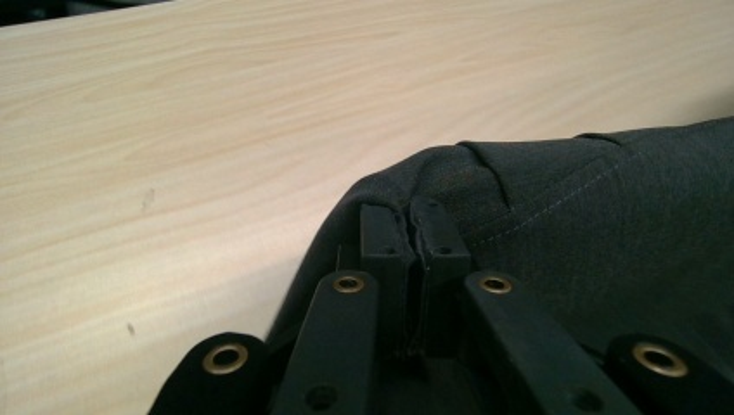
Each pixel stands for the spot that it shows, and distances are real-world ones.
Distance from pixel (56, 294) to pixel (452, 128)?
about 277mm
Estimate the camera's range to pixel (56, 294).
about 201mm
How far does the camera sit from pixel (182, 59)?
about 313mm
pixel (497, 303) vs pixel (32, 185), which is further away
pixel (32, 185)
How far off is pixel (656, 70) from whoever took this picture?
about 365mm
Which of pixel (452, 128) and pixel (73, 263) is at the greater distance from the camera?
pixel (452, 128)
